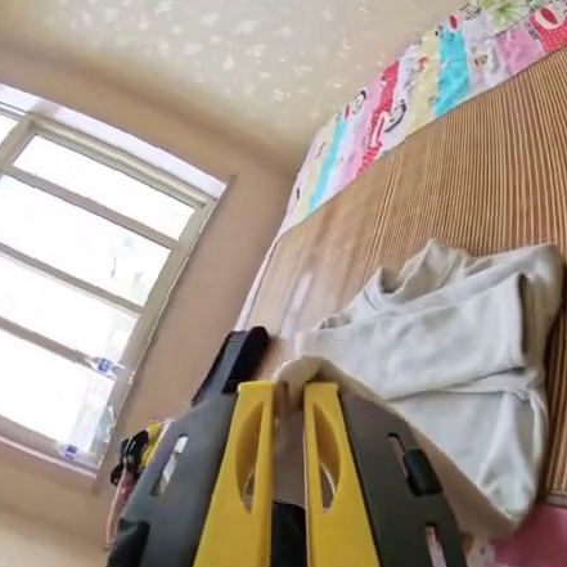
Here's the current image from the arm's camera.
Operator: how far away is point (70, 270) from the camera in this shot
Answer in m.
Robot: It's about 2.23 m away.
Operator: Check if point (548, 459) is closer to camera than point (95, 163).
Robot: Yes
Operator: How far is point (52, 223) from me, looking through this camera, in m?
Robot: Maybe 2.27 m.
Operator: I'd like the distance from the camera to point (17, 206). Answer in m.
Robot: It's roughly 2.19 m from the lens.
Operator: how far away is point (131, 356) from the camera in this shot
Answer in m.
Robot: About 2.13 m from the camera.
